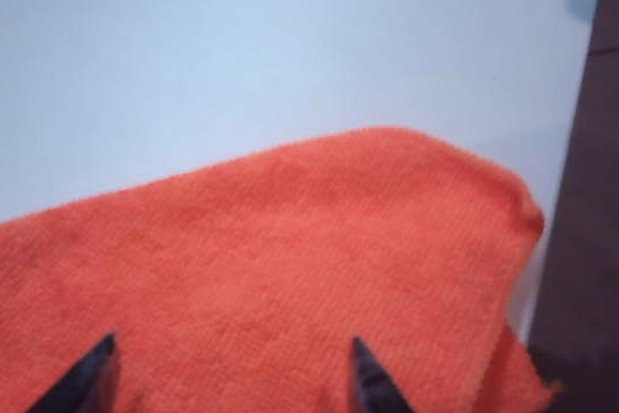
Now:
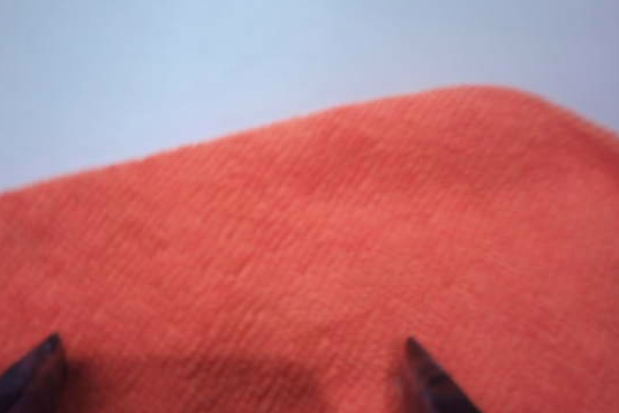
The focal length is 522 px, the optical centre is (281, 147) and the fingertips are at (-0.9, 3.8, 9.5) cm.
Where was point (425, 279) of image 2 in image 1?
[341, 258]
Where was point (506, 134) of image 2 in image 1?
[399, 160]
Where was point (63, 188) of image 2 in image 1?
[89, 207]
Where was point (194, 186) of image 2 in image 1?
[181, 208]
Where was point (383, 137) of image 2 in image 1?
[313, 167]
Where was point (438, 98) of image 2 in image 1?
[351, 137]
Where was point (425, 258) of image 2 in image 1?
[341, 246]
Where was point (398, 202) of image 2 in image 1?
[324, 211]
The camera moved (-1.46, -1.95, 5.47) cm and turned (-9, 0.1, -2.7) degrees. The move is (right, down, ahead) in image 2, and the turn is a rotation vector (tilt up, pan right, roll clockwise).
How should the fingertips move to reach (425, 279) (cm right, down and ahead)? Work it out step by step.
In image 1: (341, 258)
Lens distortion: small
Without the rotation = (341, 258) rotated by (9, -0.1, 2.7) degrees = (336, 177)
Parallax in y = 177 − 279 = -102 px
Pixels from centre = 177 − 147 = 30 px
Depth = (focal length × move down − pixels from centre × move ahead) / parallax = (522 × (-1.95) − 30 × 5.47) / (-102) = (-1017.9 − 164.1) / (-102) = -1182 / (-102) = 11.6 cm
Right of the camera = (x − centre x) × depth / focal length = (425 − 281) × 11.6 / 522 = 3.2 cm
Down from the camera = (y − centre y) × depth / focal length = (279 − 147) × 11.6 / 522 = 2.9 cm
From the fingertips = (right, down, depth) − fingertips = (3.2, 2.9, 11.6) − (-0.9, 3.8, 9.5) = (4.1, -0.9, 2.1) cm
Between the fingers? no
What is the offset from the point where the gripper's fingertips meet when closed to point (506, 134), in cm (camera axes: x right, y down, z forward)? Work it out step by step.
In image 1: (399, 160)
Lens distortion: small
Without the rotation = (399, 160) rotated by (9, -0.1, 2.7) degrees = (400, 83)
Parallax in x = 400 − 506 = -106 px
Pixels from centre = 400 − 281 = 119 px
Depth = (focal length × move right − pixels from centre × move ahead) / parallax = (522 × (-1.46) − 119 × 5.47) / (-106) = (-762.12 − 650.93) / (-106) = -1413.05 / (-106) = 13.3 cm
Right of the camera = (x − centre x) × depth / focal length = (506 − 281) × 13.3 / 522 = 5.7 cm
Down from the camera = (y − centre y) × depth / focal length = (134 − 147) × 13.3 / 522 = -0.3 cm
From the fingertips = (right, down, depth) − fingertips = (5.7, -0.3, 13.3) − (-0.9, 3.8, 9.5) = (6.6, -4.1, 3.8) cm
Between the fingers? no
